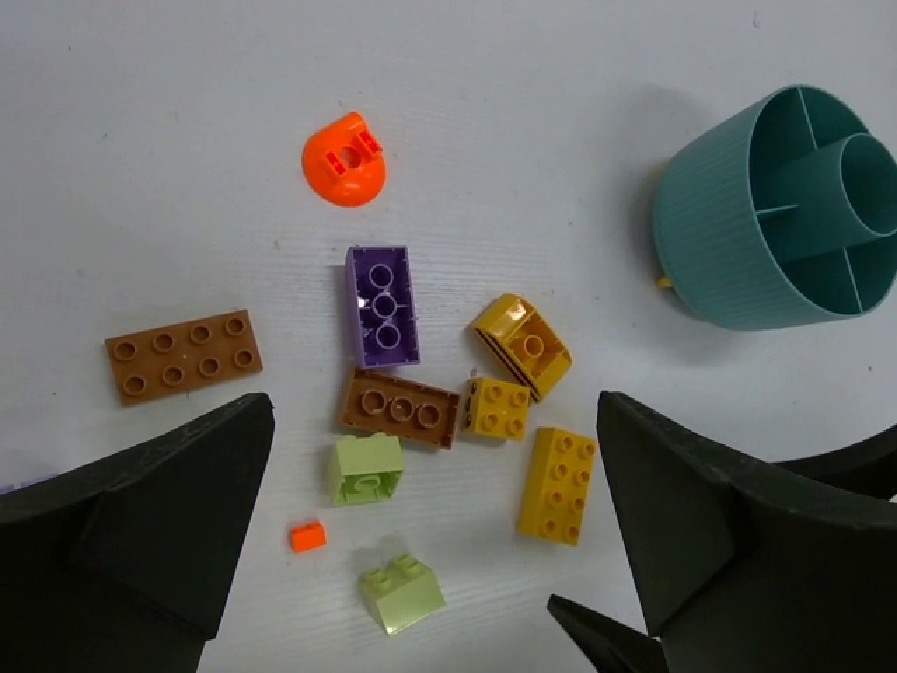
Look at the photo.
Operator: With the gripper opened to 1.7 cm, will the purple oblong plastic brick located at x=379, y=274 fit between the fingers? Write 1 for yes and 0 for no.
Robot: 0
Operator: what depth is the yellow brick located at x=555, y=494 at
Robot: 31.6 cm.
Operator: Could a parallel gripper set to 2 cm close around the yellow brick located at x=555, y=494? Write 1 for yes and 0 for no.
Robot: 0
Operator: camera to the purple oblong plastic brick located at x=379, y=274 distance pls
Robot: 29.6 cm.
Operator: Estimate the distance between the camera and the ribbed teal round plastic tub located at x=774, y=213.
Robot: 33.6 cm.
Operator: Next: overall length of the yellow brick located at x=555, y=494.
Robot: 6.1 cm.
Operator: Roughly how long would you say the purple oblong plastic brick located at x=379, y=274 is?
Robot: 6.3 cm.
